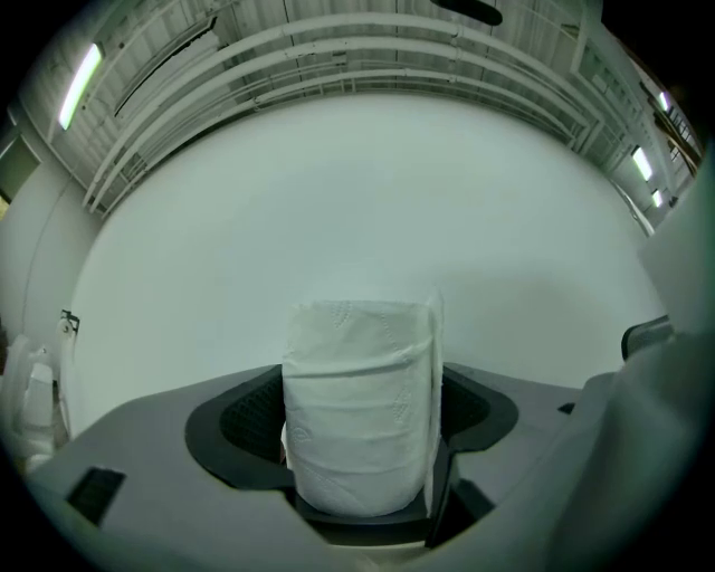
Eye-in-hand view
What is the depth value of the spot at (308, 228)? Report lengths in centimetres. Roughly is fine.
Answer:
22
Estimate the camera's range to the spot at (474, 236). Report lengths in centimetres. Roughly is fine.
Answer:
20
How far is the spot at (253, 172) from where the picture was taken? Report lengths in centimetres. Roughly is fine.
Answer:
31
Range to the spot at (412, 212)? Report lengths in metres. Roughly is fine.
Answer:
0.22
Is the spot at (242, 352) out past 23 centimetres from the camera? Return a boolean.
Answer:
False
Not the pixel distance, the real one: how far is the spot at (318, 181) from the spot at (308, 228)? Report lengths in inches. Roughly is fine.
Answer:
4
